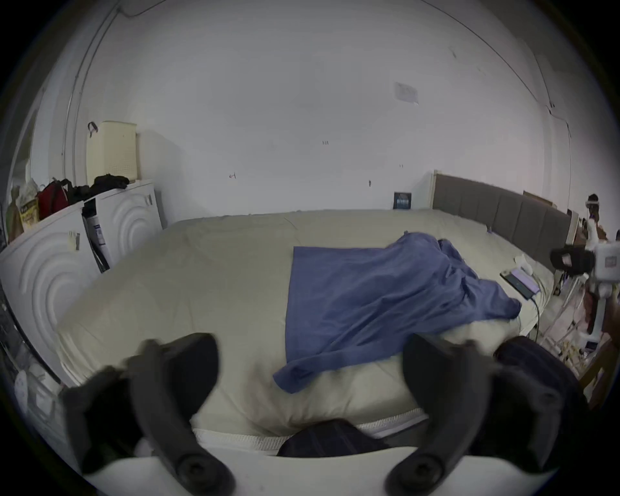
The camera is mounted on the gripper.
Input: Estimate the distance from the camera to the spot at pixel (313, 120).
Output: The camera is 41.5 inches from the spot at pixel (313, 120).
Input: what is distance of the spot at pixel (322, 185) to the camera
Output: 49.2 inches or so.
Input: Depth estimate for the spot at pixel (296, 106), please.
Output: It's roughly 39.4 inches from the lens.
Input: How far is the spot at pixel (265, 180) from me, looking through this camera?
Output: 46.9 inches, roughly.
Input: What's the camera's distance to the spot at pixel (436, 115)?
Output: The camera is 41.6 inches from the spot at pixel (436, 115).
